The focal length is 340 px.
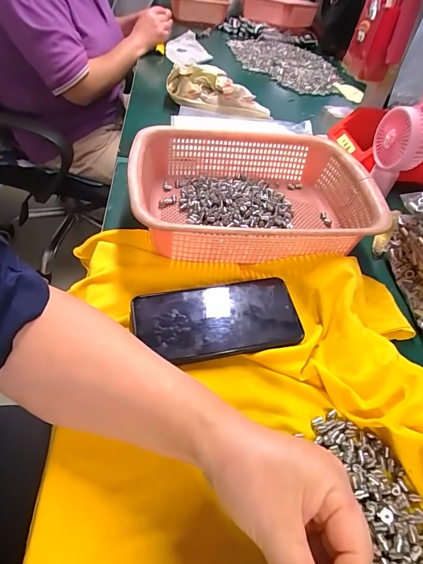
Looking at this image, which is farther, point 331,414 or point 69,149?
point 69,149

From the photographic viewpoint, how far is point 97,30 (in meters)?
0.889

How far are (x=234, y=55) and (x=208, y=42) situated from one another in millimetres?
212

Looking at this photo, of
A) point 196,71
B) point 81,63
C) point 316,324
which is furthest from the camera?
point 81,63

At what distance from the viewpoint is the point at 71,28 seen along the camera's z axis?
788mm

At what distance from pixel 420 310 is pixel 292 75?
79.4 cm

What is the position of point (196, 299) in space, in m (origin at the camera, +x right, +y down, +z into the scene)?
(-0.015, 0.018, 0.351)

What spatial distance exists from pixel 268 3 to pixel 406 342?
1.235 metres

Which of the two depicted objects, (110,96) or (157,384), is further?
(110,96)

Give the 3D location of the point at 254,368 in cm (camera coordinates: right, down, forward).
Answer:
(4.1, 8.1, 32.7)

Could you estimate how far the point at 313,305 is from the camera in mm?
367

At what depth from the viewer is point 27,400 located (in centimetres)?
25.5

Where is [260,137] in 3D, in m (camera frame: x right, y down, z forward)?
(0.069, -0.204, 0.488)

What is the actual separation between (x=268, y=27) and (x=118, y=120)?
57.6cm

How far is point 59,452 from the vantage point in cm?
26.1

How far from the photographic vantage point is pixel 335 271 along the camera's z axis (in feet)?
1.187

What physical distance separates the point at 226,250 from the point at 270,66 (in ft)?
2.652

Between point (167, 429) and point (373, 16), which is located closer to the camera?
point (167, 429)

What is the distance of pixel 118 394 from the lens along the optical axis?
0.229 meters

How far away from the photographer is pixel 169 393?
0.742 feet

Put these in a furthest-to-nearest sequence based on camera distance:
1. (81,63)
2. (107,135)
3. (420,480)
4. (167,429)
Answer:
(107,135) > (81,63) > (420,480) > (167,429)

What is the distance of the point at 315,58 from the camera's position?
101.0 centimetres

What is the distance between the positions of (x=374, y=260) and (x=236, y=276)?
0.208 m
